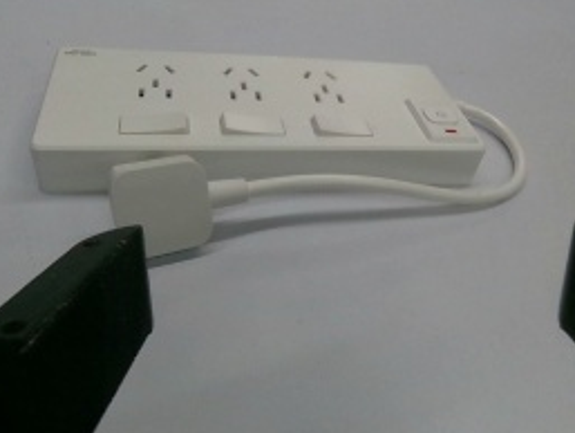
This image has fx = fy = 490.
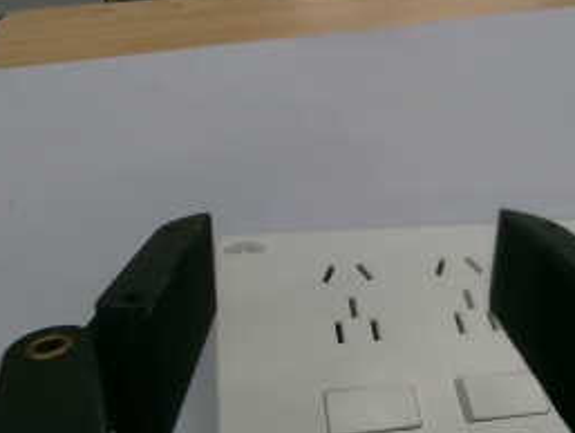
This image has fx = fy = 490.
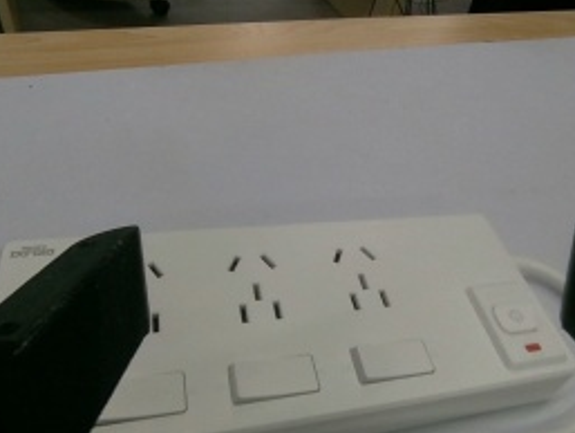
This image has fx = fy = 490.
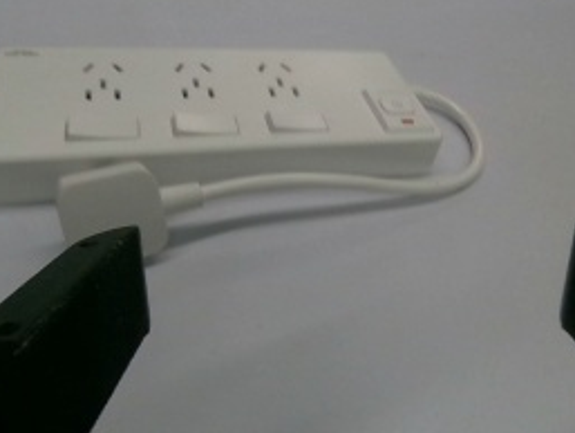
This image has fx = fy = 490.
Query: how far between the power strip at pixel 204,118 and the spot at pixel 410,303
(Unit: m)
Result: 0.124 metres.
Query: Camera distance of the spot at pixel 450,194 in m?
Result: 0.256 metres.
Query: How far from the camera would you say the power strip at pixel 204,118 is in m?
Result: 0.226 metres.
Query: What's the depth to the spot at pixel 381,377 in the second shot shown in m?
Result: 0.159 metres.
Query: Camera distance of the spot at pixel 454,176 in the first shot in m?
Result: 0.256 metres.
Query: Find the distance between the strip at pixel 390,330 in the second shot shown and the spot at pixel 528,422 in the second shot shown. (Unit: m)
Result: 0.052 metres.
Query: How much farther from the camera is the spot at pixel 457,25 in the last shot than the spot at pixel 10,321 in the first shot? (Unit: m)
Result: 0.339 metres.
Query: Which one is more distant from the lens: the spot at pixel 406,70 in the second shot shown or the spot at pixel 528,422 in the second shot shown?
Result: The spot at pixel 406,70 in the second shot shown.
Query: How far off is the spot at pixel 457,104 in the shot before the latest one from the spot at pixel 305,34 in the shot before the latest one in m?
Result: 0.164 metres.
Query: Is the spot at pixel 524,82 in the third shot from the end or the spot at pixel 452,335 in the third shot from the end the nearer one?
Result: The spot at pixel 452,335 in the third shot from the end.
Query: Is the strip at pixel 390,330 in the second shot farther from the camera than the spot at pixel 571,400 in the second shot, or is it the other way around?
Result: The strip at pixel 390,330 in the second shot.
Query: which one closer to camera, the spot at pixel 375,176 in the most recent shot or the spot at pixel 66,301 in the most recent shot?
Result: The spot at pixel 66,301 in the most recent shot.
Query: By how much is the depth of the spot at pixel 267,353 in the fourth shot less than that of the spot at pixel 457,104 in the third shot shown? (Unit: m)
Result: 0.180 metres.
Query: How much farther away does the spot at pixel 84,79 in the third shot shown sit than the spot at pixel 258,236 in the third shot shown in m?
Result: 0.104 metres.
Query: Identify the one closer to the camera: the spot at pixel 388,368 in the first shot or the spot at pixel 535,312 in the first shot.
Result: The spot at pixel 388,368 in the first shot.
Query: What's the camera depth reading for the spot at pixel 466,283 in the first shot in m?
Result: 0.211 metres.
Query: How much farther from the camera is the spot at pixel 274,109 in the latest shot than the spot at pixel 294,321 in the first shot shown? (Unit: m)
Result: 0.056 metres.
